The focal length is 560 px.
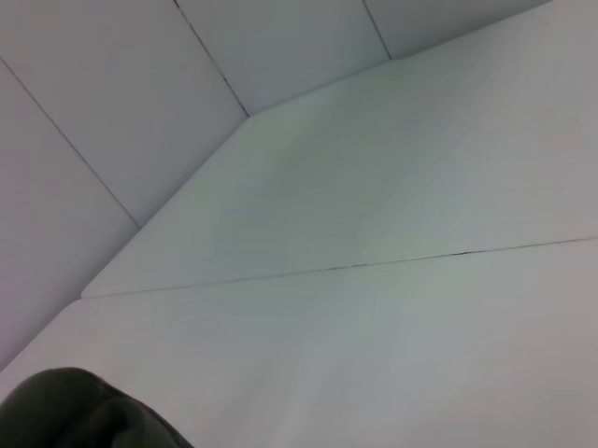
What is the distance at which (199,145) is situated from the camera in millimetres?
1188

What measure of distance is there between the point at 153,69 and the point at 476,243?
2.735 ft

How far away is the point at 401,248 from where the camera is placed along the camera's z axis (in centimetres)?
54.8

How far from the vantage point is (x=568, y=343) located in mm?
359

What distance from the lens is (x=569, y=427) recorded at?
314 mm

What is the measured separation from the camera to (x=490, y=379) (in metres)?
0.37

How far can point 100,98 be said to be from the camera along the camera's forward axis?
103.6 cm

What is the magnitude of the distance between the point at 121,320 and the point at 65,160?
36.1cm

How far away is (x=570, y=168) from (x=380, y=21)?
589mm

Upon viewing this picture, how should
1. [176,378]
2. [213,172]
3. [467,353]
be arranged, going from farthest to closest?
[213,172], [176,378], [467,353]

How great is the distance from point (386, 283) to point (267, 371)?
0.434ft

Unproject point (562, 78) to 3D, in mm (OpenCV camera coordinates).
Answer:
(293, -168, 651)

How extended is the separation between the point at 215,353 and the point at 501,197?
0.32 metres

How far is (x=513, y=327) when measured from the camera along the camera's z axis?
394 millimetres

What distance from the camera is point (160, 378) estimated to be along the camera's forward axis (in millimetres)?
591

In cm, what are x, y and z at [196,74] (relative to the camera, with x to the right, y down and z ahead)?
(-22.5, -31.9, 119.0)

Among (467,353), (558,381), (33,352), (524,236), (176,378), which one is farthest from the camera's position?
(33,352)

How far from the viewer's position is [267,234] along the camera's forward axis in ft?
2.43

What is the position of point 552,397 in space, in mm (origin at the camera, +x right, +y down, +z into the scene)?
(145, 100, 335)

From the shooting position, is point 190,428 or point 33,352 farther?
point 33,352

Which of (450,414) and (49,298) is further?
(49,298)

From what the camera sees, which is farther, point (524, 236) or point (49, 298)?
point (49, 298)

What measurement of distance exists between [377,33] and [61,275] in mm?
691
